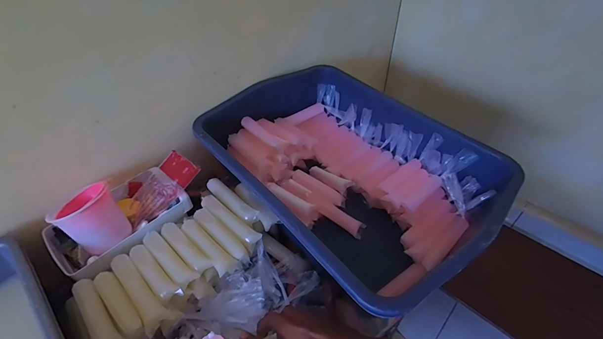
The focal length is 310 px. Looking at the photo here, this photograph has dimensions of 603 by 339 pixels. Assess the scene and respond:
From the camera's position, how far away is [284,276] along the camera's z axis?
0.489 metres

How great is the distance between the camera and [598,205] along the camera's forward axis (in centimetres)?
84.0

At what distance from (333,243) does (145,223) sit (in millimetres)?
322

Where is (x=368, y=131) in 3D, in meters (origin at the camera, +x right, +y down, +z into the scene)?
(0.146, -0.082, 0.667)

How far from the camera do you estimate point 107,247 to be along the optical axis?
0.461 metres

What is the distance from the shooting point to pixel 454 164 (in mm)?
548

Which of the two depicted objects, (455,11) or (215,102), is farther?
(455,11)

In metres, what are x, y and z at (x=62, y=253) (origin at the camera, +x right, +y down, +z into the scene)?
(-0.378, 0.132, 0.483)

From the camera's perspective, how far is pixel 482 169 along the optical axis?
0.532 m

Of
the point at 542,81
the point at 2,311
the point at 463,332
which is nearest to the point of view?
the point at 2,311

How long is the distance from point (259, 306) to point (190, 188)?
0.291 meters

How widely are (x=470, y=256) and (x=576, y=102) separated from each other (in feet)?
1.747

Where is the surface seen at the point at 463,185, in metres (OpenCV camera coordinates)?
(0.290, 0.029, 0.548)

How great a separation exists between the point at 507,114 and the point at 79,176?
1.000m

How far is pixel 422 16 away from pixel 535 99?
0.347 metres

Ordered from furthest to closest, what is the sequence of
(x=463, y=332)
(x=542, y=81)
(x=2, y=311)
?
(x=463, y=332)
(x=542, y=81)
(x=2, y=311)

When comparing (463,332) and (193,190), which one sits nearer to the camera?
(193,190)

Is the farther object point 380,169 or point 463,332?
point 463,332

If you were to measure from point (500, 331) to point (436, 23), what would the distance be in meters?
0.824

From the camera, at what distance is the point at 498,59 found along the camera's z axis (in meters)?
0.659

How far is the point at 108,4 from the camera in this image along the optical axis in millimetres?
438

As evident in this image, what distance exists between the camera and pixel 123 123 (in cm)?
49.2

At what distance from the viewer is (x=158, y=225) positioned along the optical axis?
0.487 metres
